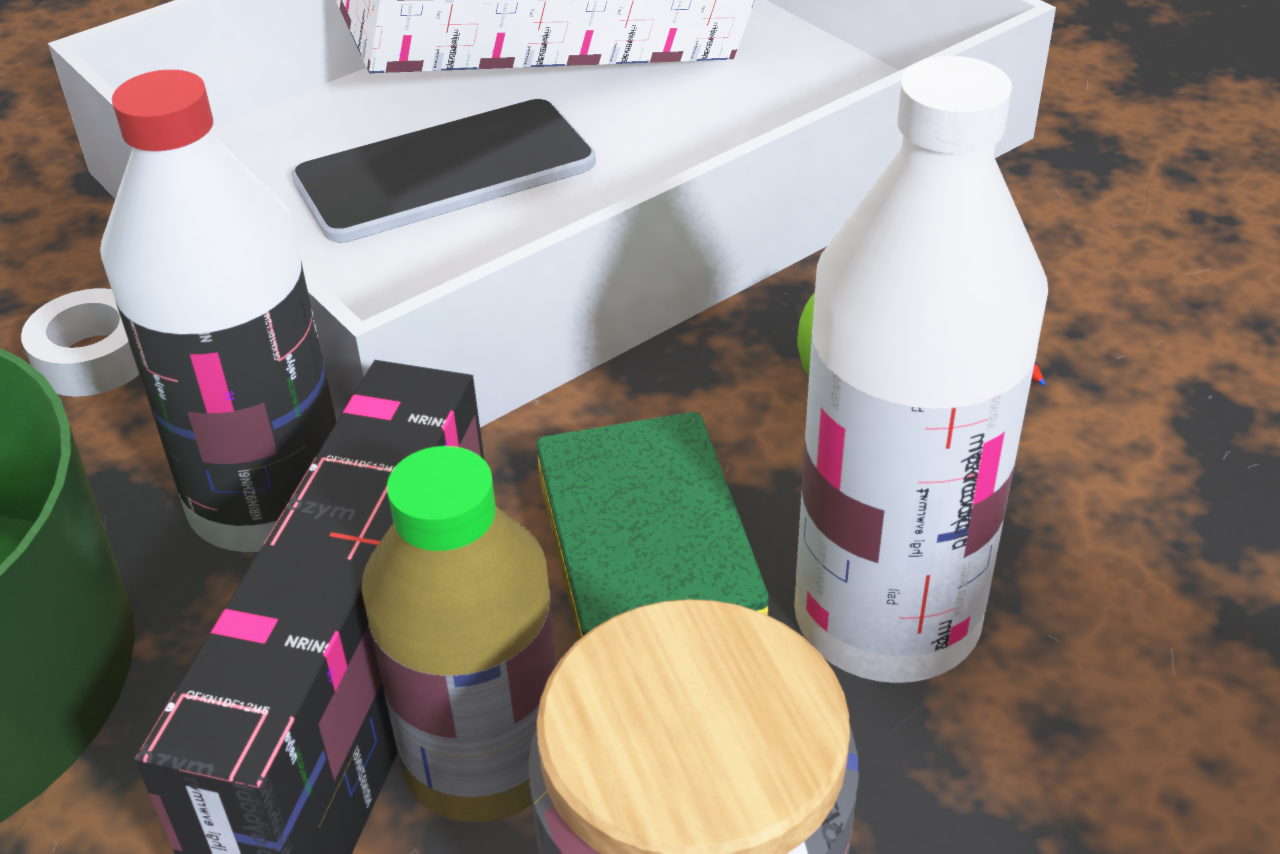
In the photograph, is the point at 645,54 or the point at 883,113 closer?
the point at 883,113

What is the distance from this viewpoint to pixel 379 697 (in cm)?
49.8

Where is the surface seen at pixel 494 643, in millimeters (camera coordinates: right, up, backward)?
(-43, -64, -447)

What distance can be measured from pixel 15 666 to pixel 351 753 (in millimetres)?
111

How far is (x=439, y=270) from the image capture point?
2.380ft

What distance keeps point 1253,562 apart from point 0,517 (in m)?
0.49

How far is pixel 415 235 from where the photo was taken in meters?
0.75

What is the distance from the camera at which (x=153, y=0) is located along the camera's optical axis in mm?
945

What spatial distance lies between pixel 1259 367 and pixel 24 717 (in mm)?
515

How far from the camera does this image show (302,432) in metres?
0.57

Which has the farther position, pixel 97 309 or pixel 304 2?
pixel 304 2

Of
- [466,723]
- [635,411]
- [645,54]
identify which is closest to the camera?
[466,723]

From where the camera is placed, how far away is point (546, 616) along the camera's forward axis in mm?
467

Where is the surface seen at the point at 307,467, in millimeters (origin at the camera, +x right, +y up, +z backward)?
(-128, -16, -583)

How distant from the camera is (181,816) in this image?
1.439ft

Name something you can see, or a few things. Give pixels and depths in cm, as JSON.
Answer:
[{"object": "box", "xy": [303, 648], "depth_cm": 45.0}, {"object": "bottle", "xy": [459, 636], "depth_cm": 44.2}]

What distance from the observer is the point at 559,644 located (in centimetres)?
55.9

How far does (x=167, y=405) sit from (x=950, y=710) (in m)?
0.30
